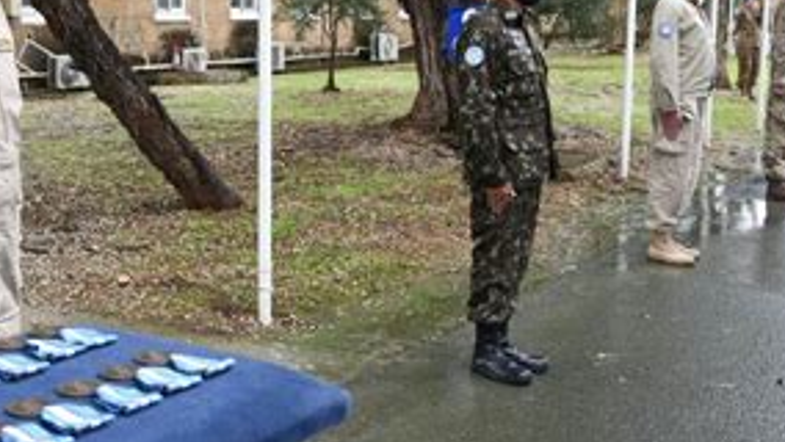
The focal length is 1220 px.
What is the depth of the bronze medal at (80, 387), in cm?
215.0
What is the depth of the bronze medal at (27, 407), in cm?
205.7
